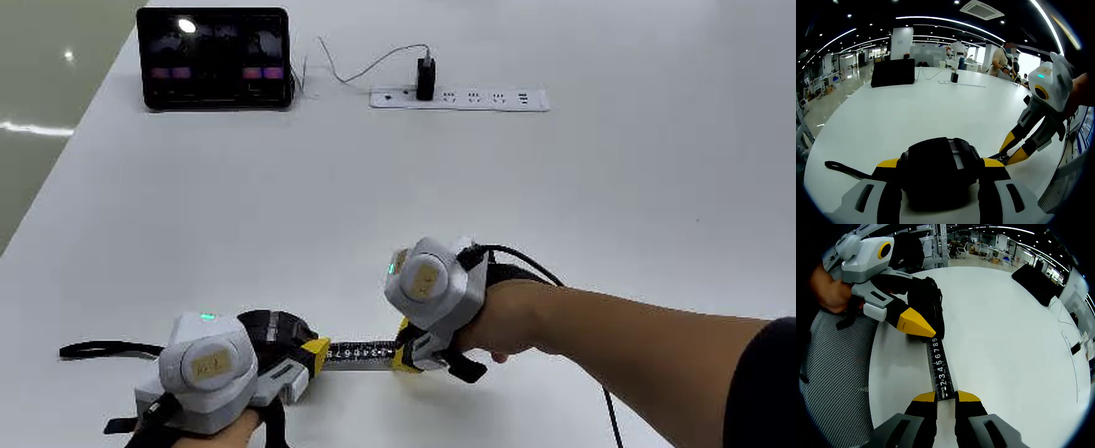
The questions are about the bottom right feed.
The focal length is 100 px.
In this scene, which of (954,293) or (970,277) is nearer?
(954,293)

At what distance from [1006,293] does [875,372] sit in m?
0.40

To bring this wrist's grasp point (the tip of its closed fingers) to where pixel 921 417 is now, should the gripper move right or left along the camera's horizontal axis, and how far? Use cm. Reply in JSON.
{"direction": "left", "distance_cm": 2.2}

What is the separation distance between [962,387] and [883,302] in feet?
0.52

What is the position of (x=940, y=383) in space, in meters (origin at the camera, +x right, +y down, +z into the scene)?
(-0.006, 0.048, 0.110)

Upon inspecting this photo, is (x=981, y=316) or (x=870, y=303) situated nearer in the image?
(x=870, y=303)

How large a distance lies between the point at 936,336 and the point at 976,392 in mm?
106

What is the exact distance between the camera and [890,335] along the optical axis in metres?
0.18

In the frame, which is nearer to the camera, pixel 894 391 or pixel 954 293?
pixel 894 391

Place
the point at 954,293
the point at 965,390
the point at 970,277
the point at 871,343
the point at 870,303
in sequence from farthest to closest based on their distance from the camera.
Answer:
the point at 970,277 → the point at 954,293 → the point at 871,343 → the point at 965,390 → the point at 870,303

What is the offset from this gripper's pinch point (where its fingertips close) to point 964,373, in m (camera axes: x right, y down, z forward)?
(0.024, -0.014, 0.016)

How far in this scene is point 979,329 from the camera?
180 mm

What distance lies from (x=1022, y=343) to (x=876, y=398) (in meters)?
0.30

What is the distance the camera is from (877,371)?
147mm

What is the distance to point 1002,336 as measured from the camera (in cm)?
17.0

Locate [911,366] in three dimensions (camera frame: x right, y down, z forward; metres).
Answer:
(-0.058, 0.039, 0.152)

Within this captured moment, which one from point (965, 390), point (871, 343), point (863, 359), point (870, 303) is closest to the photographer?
point (870, 303)

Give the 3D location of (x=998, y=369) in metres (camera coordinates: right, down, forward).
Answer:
(0.084, 0.045, 0.141)

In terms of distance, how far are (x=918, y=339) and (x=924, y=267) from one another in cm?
111.0

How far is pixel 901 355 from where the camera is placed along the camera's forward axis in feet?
0.53

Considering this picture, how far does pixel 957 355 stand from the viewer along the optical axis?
15.7 cm

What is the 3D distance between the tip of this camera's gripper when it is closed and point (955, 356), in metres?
0.05

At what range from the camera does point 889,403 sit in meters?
0.12

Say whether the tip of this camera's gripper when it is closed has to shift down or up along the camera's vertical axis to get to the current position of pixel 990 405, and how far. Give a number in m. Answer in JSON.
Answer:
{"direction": "down", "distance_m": 0.032}

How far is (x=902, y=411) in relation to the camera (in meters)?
0.12

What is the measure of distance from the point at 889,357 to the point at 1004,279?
1.546 ft

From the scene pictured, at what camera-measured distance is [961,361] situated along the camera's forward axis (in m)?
0.15
